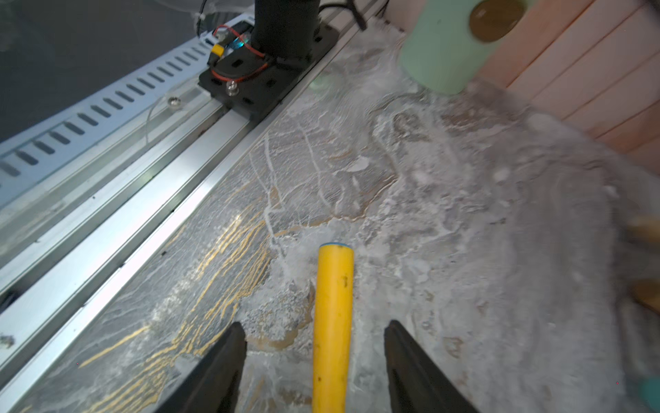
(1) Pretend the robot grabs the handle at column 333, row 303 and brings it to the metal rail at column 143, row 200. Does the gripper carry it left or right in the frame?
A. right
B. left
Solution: B
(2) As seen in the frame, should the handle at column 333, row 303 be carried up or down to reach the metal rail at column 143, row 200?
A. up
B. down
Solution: A
